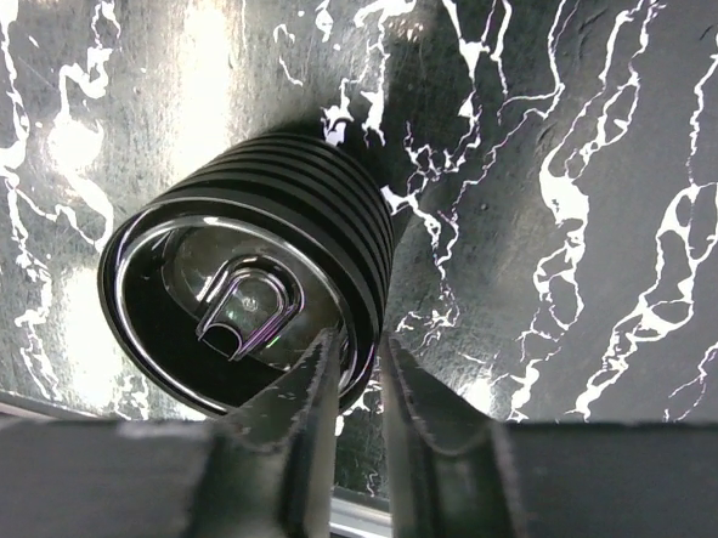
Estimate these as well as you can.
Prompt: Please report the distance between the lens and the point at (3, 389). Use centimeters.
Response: 32.8 centimeters

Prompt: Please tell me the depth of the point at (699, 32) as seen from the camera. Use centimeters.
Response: 16.3 centimeters

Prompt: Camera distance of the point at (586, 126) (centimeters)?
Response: 18.4 centimeters

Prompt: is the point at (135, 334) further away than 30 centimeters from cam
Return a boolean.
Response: false

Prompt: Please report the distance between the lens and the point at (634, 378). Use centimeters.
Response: 23.8 centimeters

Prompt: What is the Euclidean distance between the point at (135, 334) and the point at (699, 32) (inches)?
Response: 8.6 inches

